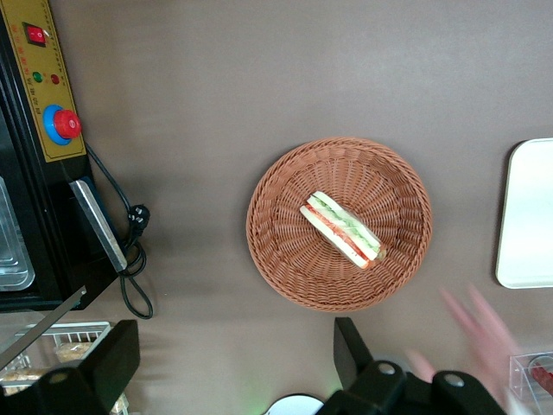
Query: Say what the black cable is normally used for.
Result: Carrying electrical power
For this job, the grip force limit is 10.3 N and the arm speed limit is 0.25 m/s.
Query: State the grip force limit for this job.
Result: 10.3 N
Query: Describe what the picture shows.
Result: A sandwich lies in a round brown woven basket on a grey surface, with a black and yellow machine on the left, a white tray on the right and dark gripper jaws along the bottom.
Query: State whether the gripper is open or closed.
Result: The gripper is open.
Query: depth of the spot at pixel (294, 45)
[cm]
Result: 51.1
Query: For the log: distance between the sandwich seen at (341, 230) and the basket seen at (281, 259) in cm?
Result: 14.7
